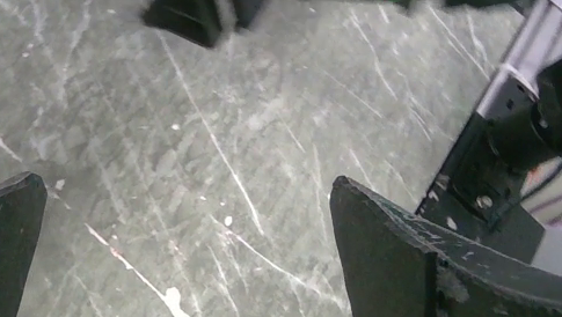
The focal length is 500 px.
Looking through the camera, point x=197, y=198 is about 42.5 cm away.
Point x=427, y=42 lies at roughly 61.7 cm from the camera.
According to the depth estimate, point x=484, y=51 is 65.4 cm from the camera.
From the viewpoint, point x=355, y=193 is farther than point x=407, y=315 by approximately 3.2 cm.
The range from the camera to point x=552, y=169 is 59.2 cm.
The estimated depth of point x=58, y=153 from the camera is 38.6 cm.
